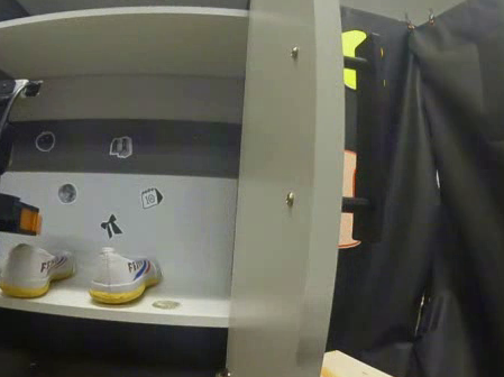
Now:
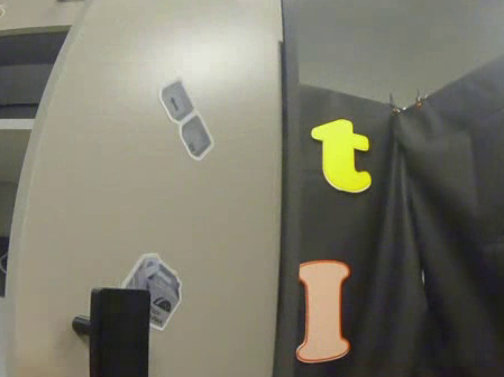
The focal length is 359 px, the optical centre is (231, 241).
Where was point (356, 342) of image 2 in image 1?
[371, 235]
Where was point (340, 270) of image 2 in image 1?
[355, 158]
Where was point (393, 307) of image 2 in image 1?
[408, 204]
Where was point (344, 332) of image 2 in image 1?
[359, 223]
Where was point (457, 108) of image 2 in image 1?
[465, 23]
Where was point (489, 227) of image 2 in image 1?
[495, 125]
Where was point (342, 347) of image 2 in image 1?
[358, 238]
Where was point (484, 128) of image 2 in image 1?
[489, 38]
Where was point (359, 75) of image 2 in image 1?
out of view
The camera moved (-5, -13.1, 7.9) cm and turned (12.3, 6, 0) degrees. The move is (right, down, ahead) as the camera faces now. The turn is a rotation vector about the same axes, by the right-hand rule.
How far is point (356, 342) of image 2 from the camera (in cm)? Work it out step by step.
Same point in image 1: (371, 235)
Lens distortion: too large to triangulate
Depth ≈ 96.3 cm
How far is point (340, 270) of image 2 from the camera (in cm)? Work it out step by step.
Same point in image 1: (355, 158)
Lens distortion: too large to triangulate
Depth ≈ 95.3 cm
